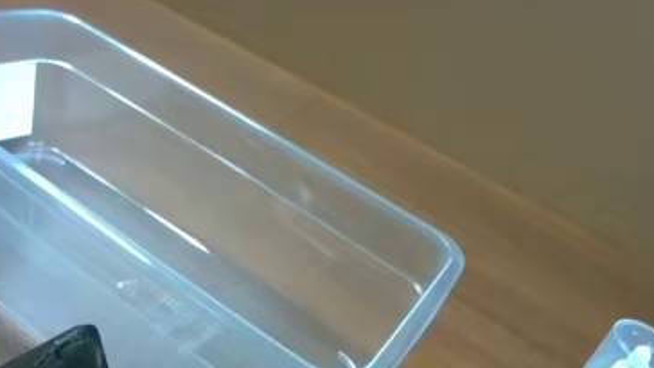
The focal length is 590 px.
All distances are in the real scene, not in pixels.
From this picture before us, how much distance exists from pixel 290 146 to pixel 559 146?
35.2 cm

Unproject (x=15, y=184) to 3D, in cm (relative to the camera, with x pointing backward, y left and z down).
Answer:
(-26.1, 12.9, -0.1)

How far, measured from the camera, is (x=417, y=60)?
622 millimetres

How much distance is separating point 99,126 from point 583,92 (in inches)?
16.89

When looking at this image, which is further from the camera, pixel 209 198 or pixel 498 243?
pixel 498 243

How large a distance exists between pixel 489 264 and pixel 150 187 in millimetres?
273

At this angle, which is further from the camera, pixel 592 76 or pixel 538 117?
pixel 538 117

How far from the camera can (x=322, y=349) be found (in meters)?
0.353

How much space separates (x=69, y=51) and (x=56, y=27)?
1.6 cm

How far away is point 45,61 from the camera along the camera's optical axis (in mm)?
404

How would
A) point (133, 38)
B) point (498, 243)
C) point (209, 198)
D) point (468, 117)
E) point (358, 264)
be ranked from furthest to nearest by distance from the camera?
point (133, 38), point (468, 117), point (498, 243), point (209, 198), point (358, 264)

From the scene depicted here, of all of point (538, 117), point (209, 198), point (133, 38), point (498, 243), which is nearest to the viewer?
point (209, 198)

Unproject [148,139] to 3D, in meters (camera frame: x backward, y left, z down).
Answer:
(-0.402, 0.116, -0.030)

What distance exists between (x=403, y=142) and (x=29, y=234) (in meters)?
0.430

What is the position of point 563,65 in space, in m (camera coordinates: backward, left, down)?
(-0.545, -0.234, -0.117)

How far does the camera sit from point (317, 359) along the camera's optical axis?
0.344m

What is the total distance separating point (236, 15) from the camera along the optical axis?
2.362 feet

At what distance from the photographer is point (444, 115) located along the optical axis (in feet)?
2.064

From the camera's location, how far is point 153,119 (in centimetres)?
39.2

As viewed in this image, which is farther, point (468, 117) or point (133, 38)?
point (133, 38)

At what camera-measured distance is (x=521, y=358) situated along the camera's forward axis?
396mm

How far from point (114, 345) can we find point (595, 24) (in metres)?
0.477

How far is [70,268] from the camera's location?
267mm
